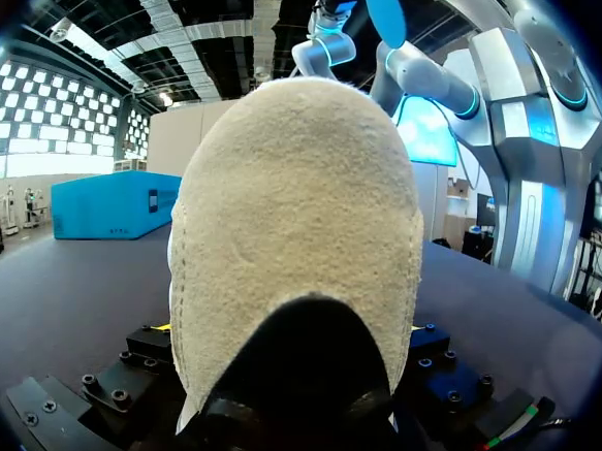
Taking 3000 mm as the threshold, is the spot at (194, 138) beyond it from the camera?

No.

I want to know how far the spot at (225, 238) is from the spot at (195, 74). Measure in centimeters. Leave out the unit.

590.1

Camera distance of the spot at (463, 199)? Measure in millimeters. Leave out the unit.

2427

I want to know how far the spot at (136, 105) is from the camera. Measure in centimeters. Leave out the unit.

444.4

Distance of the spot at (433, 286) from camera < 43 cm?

Yes.

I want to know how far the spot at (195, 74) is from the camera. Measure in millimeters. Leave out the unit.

3922

